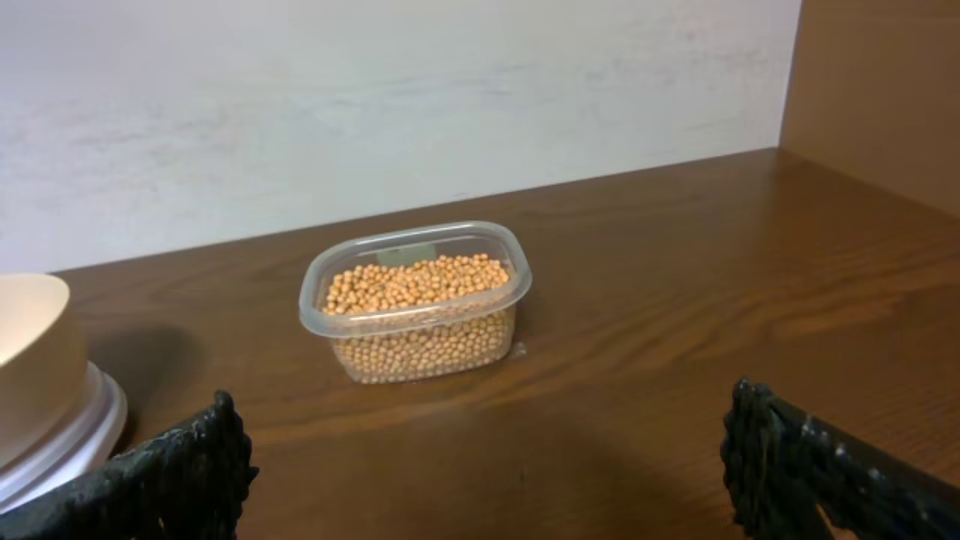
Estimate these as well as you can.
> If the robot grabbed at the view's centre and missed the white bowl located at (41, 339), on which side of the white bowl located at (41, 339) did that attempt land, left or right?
right
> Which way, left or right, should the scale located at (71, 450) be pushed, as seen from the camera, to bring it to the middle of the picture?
right
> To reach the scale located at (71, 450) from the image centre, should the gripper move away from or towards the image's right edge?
away from
